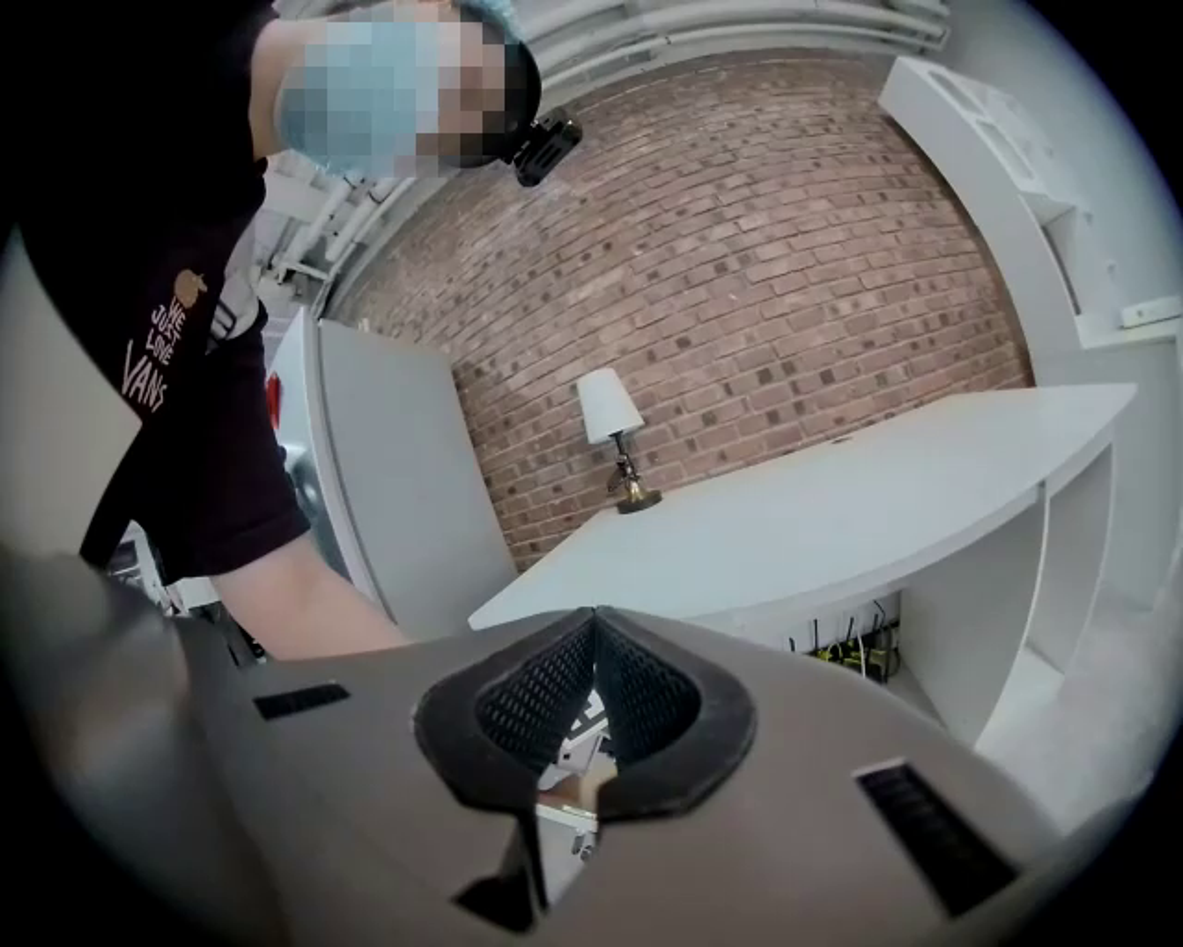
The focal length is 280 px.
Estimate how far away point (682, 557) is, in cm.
37.5
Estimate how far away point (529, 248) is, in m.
0.895
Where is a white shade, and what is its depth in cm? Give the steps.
Location: (610, 413)
Edge pixels: (582, 412), (627, 396)
Apparent span = √((627 - 582)² + (412 - 396)²) = 48 px
Real span ≈ 12.9 cm
Depth = focal length × real span / apparent span = 280 × 12.9 / 48 = 75.2 cm
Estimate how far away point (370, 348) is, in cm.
67.6
